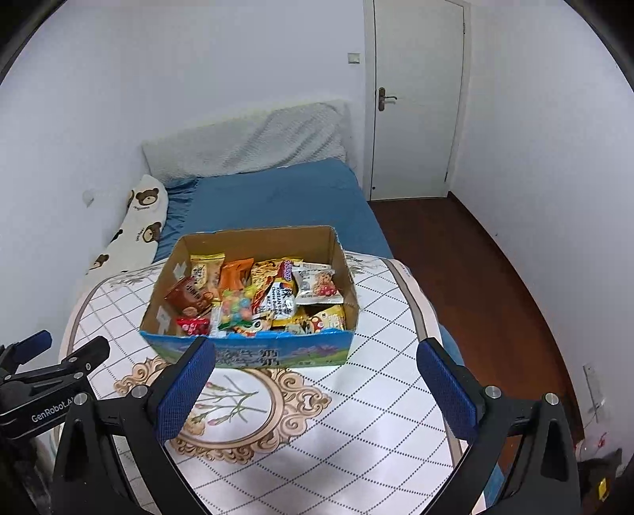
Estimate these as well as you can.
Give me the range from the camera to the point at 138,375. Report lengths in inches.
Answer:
13.0 inches
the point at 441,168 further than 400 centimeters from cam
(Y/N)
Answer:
N
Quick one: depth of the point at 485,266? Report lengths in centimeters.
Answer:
149.8 centimeters
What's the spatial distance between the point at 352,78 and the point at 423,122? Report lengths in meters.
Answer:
0.681 meters
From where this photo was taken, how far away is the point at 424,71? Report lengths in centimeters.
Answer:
122.8 centimeters
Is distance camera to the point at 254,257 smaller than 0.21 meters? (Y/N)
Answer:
N
